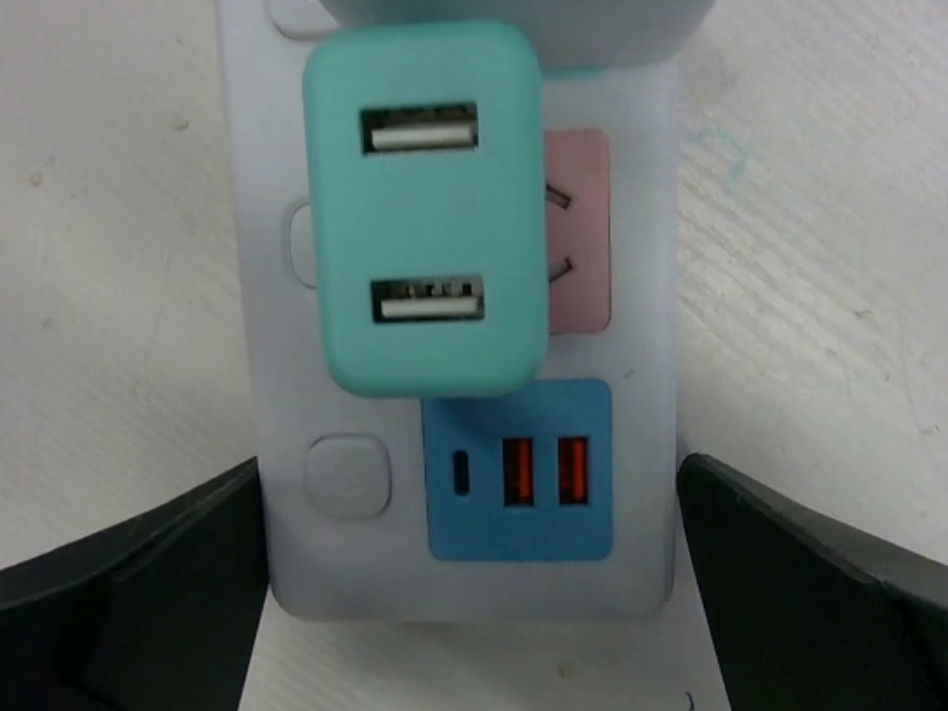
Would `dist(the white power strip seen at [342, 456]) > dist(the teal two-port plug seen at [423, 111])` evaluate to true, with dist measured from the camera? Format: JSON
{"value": "yes"}
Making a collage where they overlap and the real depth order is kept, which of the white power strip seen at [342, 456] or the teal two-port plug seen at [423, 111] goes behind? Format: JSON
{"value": "the white power strip"}
